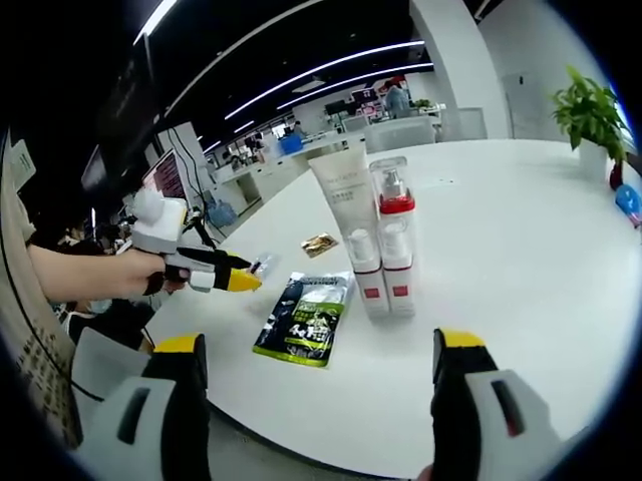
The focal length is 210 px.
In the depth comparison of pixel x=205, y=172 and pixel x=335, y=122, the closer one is pixel x=205, y=172.
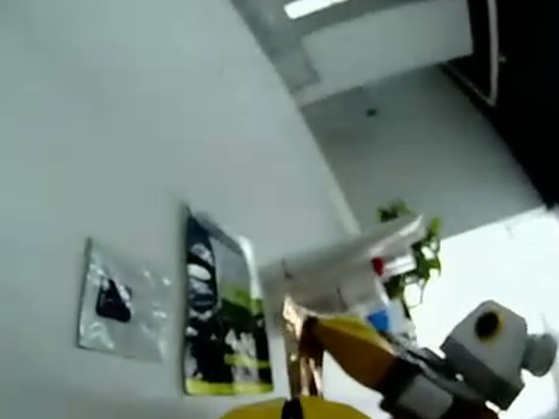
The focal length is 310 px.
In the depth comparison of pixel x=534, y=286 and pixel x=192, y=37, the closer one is pixel x=192, y=37.
